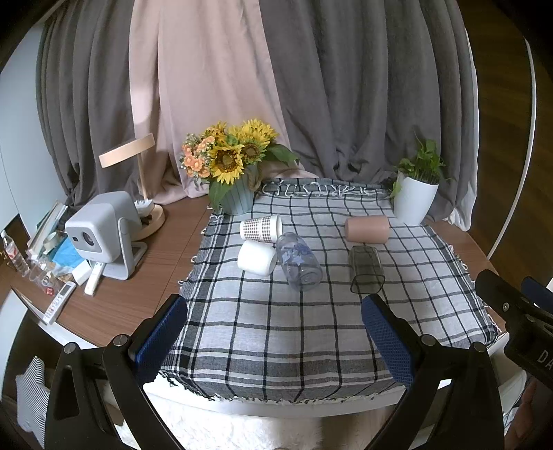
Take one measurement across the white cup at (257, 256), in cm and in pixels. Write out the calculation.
True size ≈ 6.4 cm
Edges: (253, 273), (261, 242)
Size in pixels = sqrt((261 - 253)^2 + (273 - 242)^2) = 32 px
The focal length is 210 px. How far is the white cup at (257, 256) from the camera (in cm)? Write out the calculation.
Depth = focal length * true size / size in pixels = 210 * 6.4 / 32 = 42.0 cm
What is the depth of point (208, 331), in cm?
33.4
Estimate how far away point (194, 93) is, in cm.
49.6
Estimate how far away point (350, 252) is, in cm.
42.9
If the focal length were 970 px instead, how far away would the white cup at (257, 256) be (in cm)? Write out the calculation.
Depth = focal length * true size / size in pixels = 970 * 6.4 / 32 = 194.0 cm
